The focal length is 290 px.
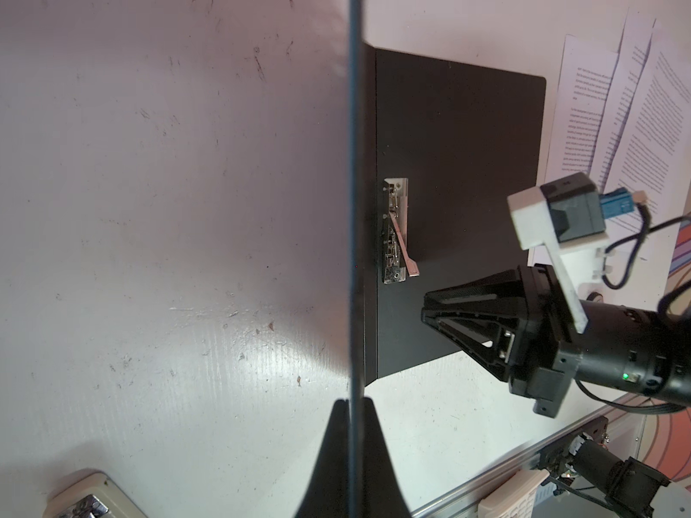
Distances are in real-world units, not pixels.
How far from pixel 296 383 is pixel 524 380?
0.643 feet

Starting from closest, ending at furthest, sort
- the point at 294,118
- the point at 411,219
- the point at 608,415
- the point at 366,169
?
the point at 294,118
the point at 366,169
the point at 411,219
the point at 608,415

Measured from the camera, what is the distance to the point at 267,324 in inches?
10.24

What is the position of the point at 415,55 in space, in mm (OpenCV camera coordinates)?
(65, -178, 269)

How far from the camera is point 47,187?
182 mm

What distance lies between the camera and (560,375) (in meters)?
0.20

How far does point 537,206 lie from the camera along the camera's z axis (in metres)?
0.18

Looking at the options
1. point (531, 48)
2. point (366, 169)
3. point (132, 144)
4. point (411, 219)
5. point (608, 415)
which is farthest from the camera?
point (608, 415)

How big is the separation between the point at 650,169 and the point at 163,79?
0.70 m

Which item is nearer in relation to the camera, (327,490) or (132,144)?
(327,490)

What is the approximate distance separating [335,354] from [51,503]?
23.4cm

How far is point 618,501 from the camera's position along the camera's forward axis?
464 mm

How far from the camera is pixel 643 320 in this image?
0.669 feet

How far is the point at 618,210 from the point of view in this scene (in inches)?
7.02

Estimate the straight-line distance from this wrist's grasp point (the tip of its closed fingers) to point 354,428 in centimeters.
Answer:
1.5

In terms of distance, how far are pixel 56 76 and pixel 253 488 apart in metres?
0.35

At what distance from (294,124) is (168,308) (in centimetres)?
16.9

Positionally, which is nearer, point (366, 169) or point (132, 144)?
point (132, 144)

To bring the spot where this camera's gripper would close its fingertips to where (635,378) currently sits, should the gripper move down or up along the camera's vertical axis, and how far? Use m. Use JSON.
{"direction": "down", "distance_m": 0.028}

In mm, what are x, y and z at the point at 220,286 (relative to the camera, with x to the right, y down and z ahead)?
(-103, 21, 237)

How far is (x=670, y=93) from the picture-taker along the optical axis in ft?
1.53

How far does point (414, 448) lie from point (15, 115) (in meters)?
0.47

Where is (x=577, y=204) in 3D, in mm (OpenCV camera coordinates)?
(142, -31, 177)

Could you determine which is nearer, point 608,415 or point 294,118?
point 294,118

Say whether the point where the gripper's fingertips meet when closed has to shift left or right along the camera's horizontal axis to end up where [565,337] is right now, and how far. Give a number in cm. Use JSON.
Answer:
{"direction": "right", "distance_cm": 15.0}

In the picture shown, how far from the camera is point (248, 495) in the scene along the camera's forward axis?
0.943 feet

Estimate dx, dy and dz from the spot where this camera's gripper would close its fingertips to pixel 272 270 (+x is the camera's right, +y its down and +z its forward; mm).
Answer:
(-62, -40, 157)
